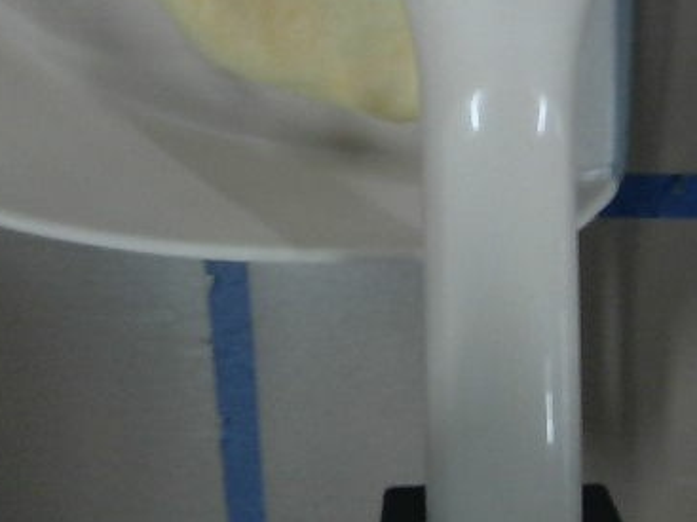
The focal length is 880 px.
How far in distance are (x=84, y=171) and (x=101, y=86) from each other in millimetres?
17

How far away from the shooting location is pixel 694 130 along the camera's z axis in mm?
176

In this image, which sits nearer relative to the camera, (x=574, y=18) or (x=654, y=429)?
(x=574, y=18)

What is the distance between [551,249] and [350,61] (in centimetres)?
5.1

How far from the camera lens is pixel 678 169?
0.590ft

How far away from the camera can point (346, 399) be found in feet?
0.689

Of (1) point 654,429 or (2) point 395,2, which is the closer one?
(2) point 395,2

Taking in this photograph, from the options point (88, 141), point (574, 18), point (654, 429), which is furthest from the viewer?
point (654, 429)

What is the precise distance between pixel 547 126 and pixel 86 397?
0.473 ft

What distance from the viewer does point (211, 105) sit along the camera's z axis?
0.572 ft

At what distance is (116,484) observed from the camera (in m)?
0.228

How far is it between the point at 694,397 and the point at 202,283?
11.6cm

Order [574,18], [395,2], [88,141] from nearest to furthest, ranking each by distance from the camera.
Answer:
[574,18], [395,2], [88,141]

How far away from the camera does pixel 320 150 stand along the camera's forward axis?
0.177m

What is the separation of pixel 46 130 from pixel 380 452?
105 mm

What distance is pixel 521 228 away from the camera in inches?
4.79

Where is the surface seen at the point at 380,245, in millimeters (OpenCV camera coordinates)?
(7, -3, 178)

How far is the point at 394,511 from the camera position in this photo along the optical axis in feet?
0.486

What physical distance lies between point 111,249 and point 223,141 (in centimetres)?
4.4

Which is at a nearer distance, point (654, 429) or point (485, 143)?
point (485, 143)

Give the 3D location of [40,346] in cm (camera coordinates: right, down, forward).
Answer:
(-7.2, 2.0, 21.7)

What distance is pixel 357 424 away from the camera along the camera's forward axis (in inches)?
8.35

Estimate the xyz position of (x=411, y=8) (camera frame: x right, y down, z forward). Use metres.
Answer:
(0.009, -0.036, 0.122)
